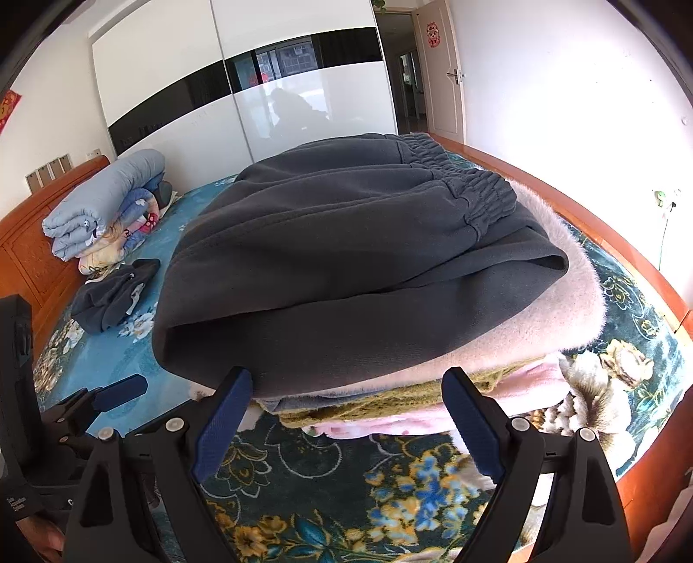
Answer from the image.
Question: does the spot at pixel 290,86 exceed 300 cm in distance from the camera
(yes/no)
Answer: no

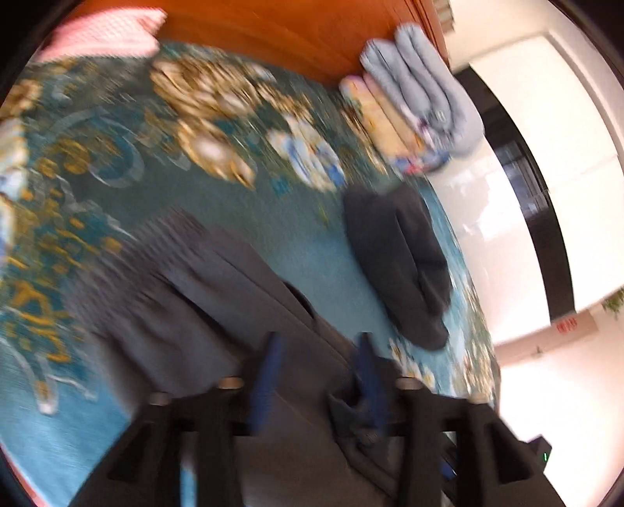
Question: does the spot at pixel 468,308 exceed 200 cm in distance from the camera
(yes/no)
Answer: no

